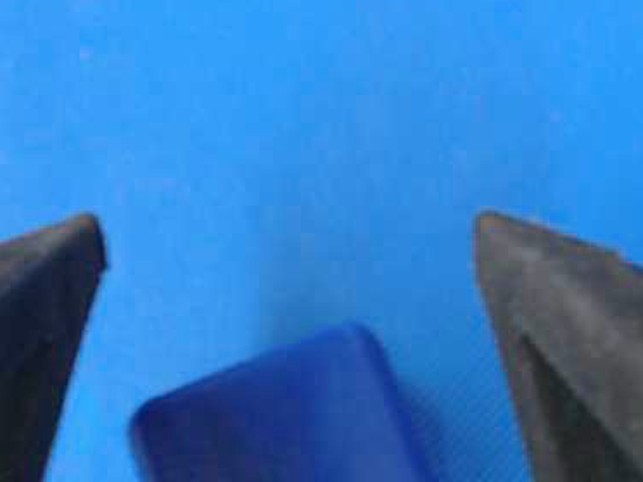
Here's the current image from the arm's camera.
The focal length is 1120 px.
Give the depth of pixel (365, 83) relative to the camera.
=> ~21.1 centimeters
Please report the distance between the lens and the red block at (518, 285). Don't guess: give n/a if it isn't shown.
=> n/a
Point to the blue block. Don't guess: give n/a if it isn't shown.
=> (298, 456)
